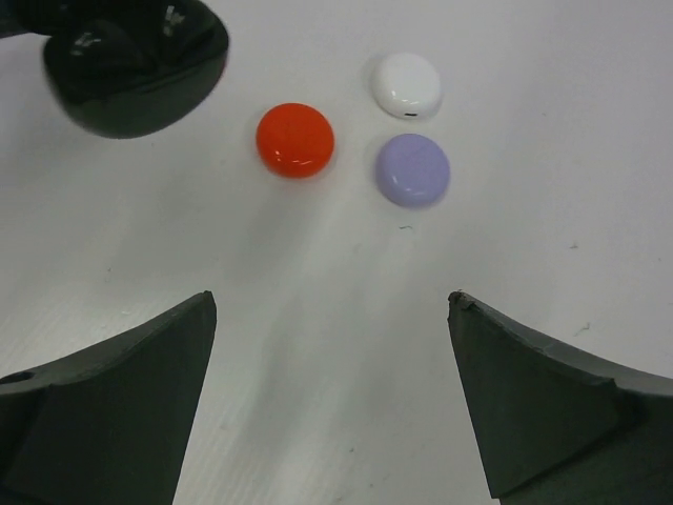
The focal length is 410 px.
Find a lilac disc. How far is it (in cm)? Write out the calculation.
Position in the image: (412, 165)
Edge pixels: (376, 170), (449, 170)
Size in the image = 449 − 376 = 73 px
Physical size ≈ 4.7 cm
Distance from the camera = focal length × physical size ÷ size in the image = 410 × 4.7 ÷ 73 = 26.4 cm
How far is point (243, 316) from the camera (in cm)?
23.2
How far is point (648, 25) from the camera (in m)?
0.371
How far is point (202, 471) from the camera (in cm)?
20.6
